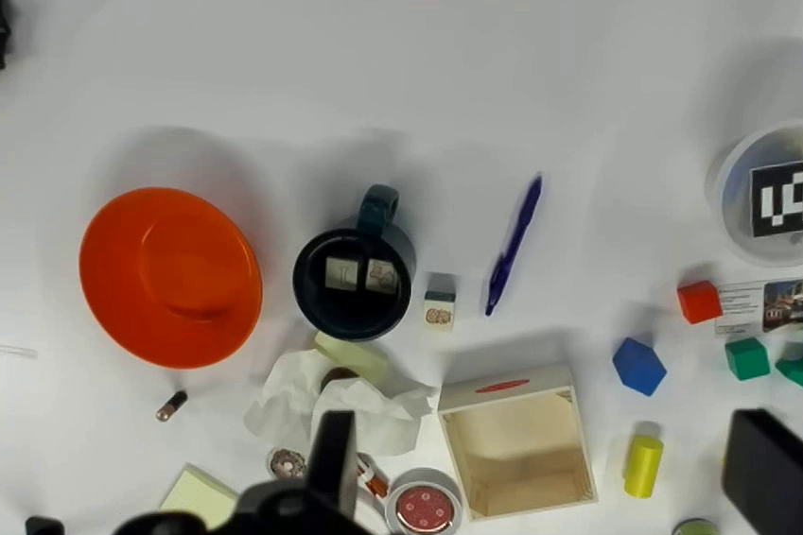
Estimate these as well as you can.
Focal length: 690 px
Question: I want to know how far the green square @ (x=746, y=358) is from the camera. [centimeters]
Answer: about 65.1 centimeters

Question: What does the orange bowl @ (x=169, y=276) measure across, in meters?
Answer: about 0.183 meters

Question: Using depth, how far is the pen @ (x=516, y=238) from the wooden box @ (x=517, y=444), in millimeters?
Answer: about 226 millimeters

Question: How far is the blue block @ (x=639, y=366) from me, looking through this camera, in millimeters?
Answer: about 638 millimeters

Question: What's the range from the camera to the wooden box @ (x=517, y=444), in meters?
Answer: about 0.745 meters

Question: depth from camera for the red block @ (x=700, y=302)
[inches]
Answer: about 25.1 inches

